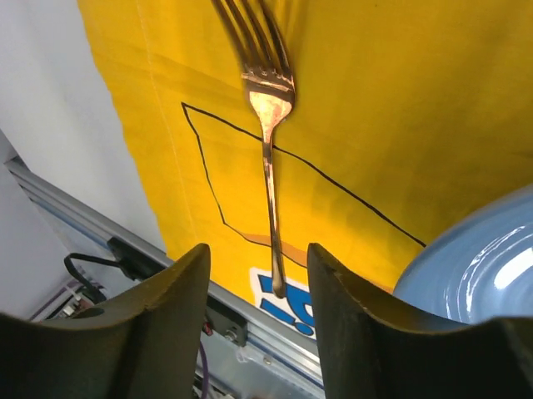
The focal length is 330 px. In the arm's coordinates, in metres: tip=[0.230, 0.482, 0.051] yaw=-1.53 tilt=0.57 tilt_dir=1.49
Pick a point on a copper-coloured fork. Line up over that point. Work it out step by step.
Copper-coloured fork: at (267, 166)
Going straight down, the gripper lands at: (291, 205)
Gap right in the image ≈ -0.013 m
Gap up in the image ≈ 0.022 m
Image right, in the arm's axes = (cos(yaw), sin(yaw)) = (cos(-1.53), sin(-1.53)) = (0.041, -0.999)
Image up, in the arm's axes = (-sin(yaw), cos(yaw)) = (0.999, 0.041)
Move = gap right · image right + gap up · image up = -0.013 · (0.041, -0.999) + 0.022 · (0.999, 0.041) = (0.021, 0.014) m
Target = tip + move = (0.230, 0.482) + (0.021, 0.014) = (0.251, 0.496) m
Length of the move = √(0.021² + 0.014²) = 0.025 m
Lined up already (within 0.02 m)? 0.025 ≥ 0.02, so no
